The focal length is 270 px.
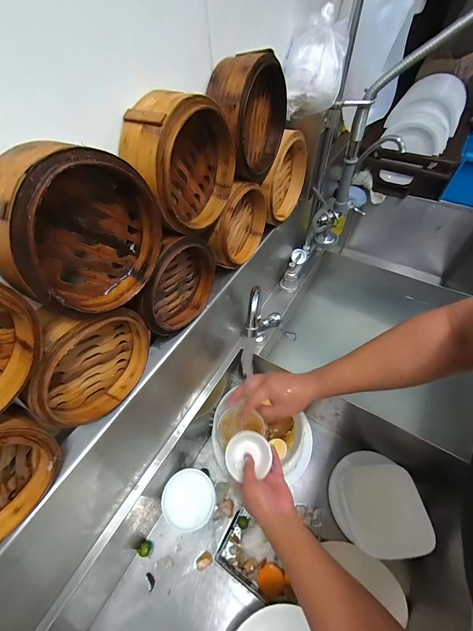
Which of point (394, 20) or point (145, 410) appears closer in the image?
point (394, 20)

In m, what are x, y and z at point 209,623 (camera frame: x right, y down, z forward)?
(-0.053, 0.592, 0.520)

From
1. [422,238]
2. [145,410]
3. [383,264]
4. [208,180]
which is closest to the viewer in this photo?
[208,180]

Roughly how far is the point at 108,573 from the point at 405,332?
71.2cm

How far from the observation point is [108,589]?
0.540 m

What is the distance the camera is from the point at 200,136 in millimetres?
331

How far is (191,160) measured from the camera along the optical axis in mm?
337

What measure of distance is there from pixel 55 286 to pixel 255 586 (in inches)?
28.64

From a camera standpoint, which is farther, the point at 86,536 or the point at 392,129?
the point at 392,129

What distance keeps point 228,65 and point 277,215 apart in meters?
0.289

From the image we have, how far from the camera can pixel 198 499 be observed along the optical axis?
563mm

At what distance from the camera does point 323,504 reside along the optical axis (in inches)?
24.63

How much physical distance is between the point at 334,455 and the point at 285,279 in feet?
1.569

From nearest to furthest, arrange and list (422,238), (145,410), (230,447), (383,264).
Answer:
(230,447), (145,410), (422,238), (383,264)

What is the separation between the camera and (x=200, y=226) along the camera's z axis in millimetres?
365

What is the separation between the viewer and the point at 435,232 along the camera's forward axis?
102.2cm

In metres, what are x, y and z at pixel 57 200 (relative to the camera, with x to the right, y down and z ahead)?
(-0.151, -0.097, 0.227)

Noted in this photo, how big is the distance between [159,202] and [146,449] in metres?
0.692

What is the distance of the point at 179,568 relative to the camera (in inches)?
22.39

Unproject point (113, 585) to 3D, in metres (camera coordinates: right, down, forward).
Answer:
(-0.250, 0.547, 0.546)

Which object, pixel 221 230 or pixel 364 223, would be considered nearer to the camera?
pixel 221 230

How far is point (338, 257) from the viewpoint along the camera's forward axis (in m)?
0.828

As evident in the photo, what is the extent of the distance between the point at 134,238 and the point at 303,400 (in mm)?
370
